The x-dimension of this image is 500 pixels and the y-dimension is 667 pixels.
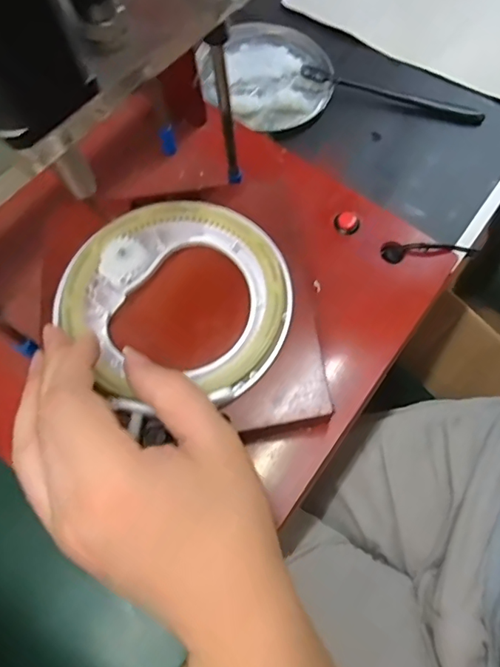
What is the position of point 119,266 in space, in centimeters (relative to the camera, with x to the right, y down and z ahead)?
(-7.6, -4.2, 31.3)

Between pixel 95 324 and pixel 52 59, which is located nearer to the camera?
pixel 52 59

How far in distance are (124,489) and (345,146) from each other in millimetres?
343

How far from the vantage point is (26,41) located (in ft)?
0.53

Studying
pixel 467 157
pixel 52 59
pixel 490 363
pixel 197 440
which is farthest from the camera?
pixel 490 363

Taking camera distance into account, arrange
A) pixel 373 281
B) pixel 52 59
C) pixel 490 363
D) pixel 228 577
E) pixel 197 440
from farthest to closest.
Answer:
pixel 490 363 → pixel 373 281 → pixel 197 440 → pixel 228 577 → pixel 52 59

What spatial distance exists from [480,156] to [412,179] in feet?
0.23

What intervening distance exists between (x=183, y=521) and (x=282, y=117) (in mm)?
363

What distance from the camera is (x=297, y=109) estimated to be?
1.476 feet

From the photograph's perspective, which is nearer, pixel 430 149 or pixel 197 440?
pixel 197 440

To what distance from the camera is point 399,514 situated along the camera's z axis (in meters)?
0.47

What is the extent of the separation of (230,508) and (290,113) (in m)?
0.36

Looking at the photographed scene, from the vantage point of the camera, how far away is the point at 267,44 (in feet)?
1.56

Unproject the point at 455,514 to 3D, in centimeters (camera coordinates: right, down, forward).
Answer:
(17.9, 15.5, 43.5)

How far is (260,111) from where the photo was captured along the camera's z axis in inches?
17.64

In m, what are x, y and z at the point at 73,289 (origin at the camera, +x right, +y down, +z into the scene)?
(-0.100, -0.027, 0.311)

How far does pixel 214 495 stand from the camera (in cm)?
23.9

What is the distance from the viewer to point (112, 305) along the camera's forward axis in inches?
12.44

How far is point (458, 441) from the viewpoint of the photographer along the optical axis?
472 mm

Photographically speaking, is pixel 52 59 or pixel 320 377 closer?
pixel 52 59

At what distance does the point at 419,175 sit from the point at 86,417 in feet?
1.12

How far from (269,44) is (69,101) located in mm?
363

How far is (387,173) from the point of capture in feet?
1.41
